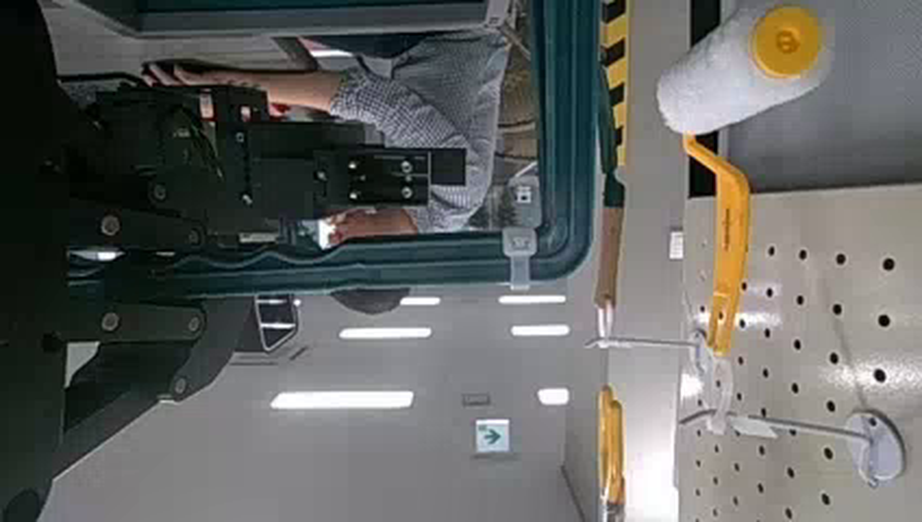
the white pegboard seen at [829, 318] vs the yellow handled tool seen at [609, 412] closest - the white pegboard
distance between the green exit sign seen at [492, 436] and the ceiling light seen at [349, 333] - 132.8 centimetres
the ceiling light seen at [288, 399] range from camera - 328.6 centimetres
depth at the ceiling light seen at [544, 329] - 362.8 centimetres
